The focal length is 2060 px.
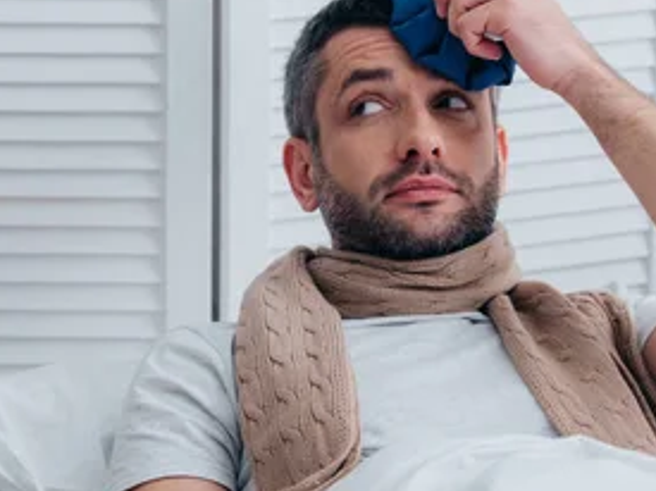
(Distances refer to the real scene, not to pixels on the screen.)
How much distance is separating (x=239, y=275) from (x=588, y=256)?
43 centimetres

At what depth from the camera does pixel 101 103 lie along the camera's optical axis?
7.44 feet

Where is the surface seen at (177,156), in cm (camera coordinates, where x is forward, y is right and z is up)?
(228, -17, 10)

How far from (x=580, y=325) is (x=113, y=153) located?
62 centimetres

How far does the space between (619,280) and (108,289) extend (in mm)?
614

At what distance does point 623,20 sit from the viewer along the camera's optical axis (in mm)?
2429

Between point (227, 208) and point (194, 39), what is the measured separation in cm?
20

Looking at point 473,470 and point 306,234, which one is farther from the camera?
point 306,234

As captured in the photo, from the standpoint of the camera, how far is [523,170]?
7.94 feet

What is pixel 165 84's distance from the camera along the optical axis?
2267 millimetres

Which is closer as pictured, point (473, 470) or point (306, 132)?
point (473, 470)

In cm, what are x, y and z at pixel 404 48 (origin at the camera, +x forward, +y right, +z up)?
(194, 7, 18)

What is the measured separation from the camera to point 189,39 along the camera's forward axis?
226 centimetres

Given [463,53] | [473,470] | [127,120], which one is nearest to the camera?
[473,470]

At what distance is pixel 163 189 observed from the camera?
2.30m

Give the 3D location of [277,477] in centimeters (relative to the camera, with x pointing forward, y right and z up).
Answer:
(180, -4, -20)

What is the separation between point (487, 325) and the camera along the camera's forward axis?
197 centimetres

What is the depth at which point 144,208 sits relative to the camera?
2302mm

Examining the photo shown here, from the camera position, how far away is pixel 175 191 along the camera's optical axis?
229 cm

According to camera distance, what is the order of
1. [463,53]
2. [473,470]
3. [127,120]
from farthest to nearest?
[127,120] → [463,53] → [473,470]

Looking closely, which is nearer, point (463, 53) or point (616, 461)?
point (616, 461)

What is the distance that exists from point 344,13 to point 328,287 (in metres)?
0.26

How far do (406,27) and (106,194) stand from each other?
0.51 meters
